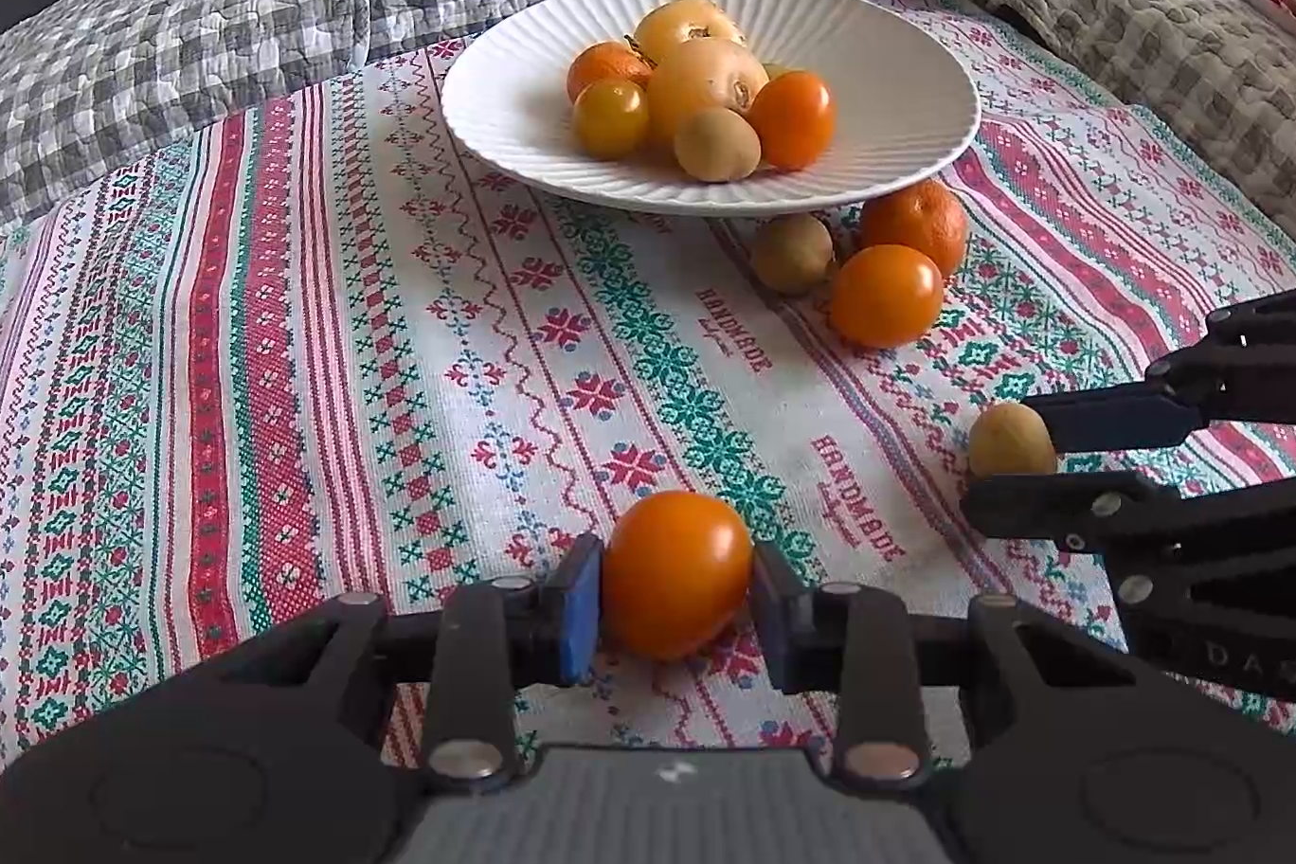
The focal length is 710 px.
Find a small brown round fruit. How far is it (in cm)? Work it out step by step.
Position in the image: (714, 139)
Opposite edges: (674, 144), (759, 144)
Size in the image = 759 − 674 = 85 px
Physical size ≈ 2.9 cm
Distance from the camera = focal length × physical size ÷ size in the image = 710 × 2.9 ÷ 85 = 24.2 cm
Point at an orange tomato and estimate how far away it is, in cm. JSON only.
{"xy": [677, 558], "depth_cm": 13.9}
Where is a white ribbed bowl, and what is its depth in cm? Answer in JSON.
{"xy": [909, 105], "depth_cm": 25.9}
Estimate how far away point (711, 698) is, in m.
0.150
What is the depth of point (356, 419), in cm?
19.5
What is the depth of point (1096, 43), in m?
0.358
